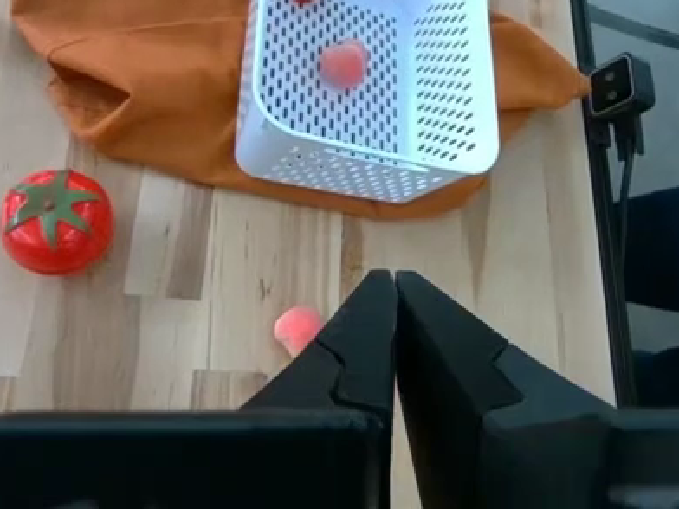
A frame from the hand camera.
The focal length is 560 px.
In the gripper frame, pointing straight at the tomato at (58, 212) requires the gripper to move down.
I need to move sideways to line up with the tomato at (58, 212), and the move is 15.6 cm left.
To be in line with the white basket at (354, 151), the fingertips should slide 1.0 cm left.
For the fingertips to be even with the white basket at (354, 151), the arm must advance 18.6 cm.
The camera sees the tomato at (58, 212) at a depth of 27.5 cm.
